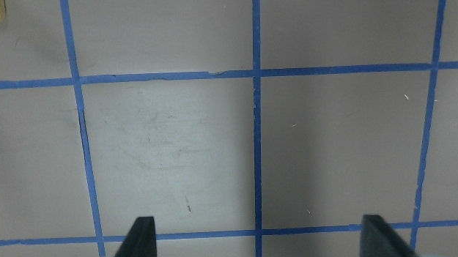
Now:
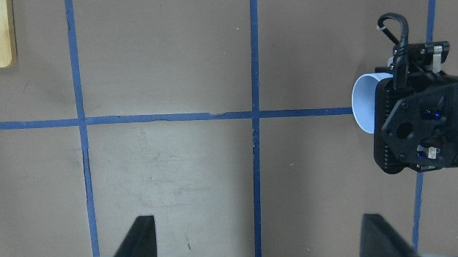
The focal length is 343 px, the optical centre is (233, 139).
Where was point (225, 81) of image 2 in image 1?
[224, 37]
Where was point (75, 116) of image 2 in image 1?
[69, 75]
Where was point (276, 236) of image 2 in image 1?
[277, 198]
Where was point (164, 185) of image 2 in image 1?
[163, 147]
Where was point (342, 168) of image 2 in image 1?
[346, 130]
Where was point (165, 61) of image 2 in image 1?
[162, 15]
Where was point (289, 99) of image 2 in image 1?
[291, 56]
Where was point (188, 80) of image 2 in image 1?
[186, 37]
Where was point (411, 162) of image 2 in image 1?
moved
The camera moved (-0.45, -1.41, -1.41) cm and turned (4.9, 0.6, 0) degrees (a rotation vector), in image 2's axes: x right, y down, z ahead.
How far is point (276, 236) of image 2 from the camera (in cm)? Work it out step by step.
Same point in image 1: (277, 198)
Lens distortion: small
Without the rotation = (277, 198) rotated by (-4.9, -0.6, 0) degrees = (274, 229)
Shift in y = 229 - 236 = -7 px, too small to triangulate
Depth ≈ 51.0 cm
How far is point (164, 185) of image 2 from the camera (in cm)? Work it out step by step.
Same point in image 1: (163, 147)
Lens distortion: small
Without the rotation = (163, 147) rotated by (-4.9, -0.6, 0) degrees = (159, 177)
Shift in y = 177 - 185 = -8 px, too small to triangulate
Depth ≈ 49.0 cm
